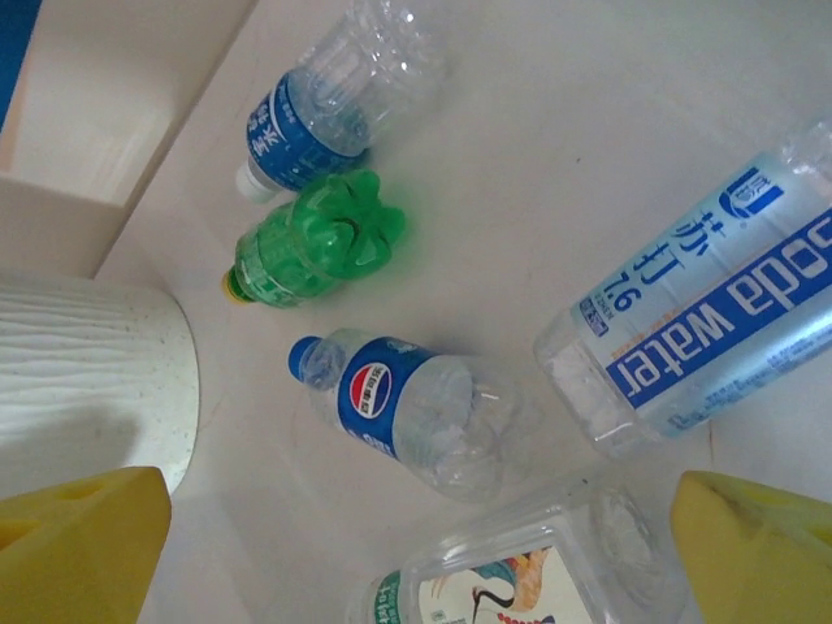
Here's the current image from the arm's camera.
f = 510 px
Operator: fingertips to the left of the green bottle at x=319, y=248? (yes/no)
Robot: No
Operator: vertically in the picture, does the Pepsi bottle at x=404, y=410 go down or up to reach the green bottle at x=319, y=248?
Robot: up
